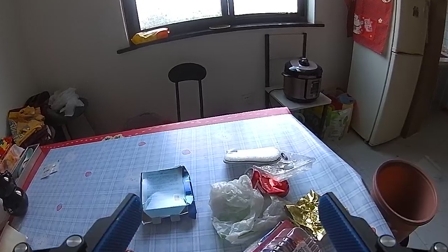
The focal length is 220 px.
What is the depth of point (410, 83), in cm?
134.6
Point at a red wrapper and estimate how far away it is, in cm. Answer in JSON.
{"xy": [267, 182], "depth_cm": 48.6}
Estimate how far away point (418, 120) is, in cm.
163.2
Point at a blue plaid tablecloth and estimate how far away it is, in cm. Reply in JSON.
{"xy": [106, 162], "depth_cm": 66.7}
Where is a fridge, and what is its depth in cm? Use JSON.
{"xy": [387, 62], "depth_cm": 125.7}
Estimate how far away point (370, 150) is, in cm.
163.7
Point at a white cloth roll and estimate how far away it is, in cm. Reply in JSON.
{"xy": [252, 154], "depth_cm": 58.8}
